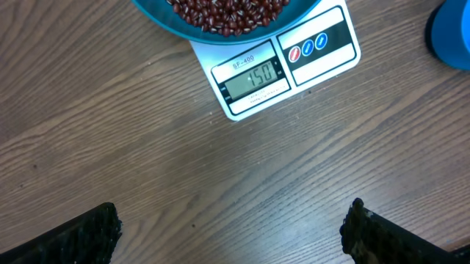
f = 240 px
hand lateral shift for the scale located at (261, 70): right by 3 cm
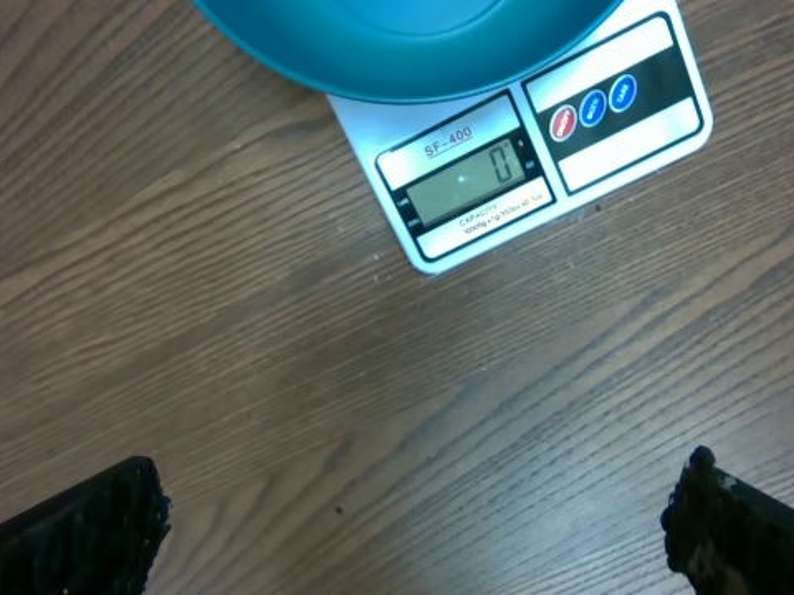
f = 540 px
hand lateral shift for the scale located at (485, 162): right by 3 cm
